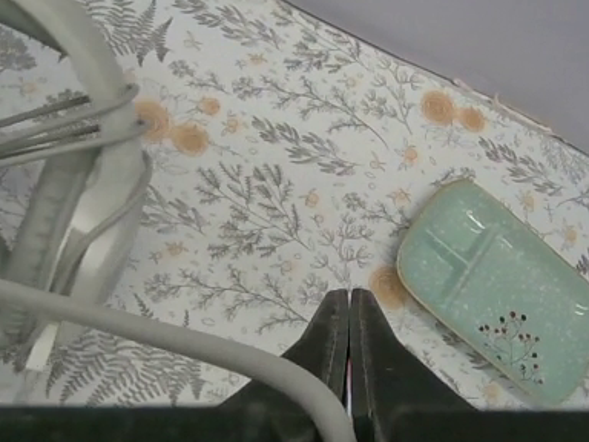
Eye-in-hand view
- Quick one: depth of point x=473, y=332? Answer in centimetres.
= 54
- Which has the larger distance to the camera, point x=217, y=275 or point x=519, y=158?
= point x=519, y=158
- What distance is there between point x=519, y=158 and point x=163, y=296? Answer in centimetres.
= 39
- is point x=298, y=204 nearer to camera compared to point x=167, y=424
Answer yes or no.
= no
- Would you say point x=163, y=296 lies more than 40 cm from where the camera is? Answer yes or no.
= yes
